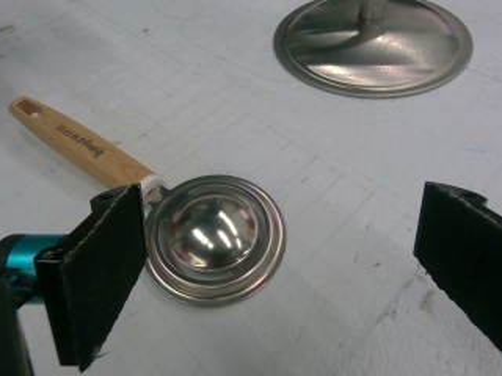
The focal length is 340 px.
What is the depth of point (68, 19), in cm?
34.4
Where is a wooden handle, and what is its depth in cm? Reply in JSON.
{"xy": [72, 140], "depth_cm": 19.6}
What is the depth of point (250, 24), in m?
0.298
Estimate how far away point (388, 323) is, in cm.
13.9
